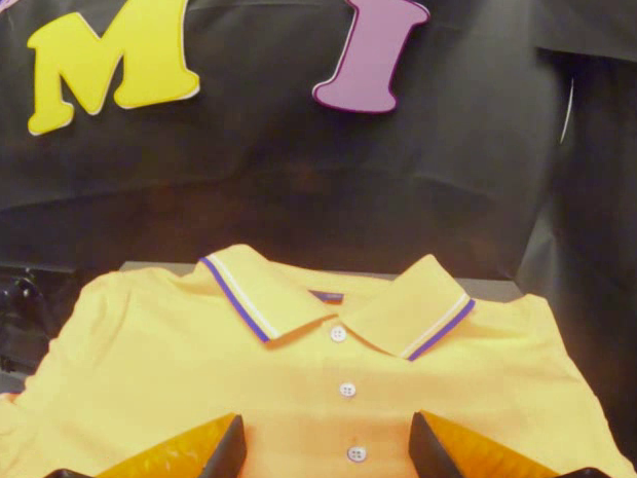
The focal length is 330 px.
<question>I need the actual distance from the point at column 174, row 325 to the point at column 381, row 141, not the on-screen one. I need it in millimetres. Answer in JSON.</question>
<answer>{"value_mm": 482}</answer>
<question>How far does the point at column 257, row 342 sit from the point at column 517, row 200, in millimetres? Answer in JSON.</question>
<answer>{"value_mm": 548}</answer>
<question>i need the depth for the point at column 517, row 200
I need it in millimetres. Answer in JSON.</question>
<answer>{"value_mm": 523}</answer>
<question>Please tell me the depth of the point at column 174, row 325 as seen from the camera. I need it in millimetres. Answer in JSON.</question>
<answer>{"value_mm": 183}</answer>
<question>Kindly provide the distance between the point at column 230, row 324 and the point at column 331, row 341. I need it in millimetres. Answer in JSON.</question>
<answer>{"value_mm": 62}</answer>
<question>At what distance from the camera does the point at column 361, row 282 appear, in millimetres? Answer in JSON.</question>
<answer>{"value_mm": 232}</answer>
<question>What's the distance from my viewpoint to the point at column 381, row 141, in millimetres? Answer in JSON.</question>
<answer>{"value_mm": 544}</answer>
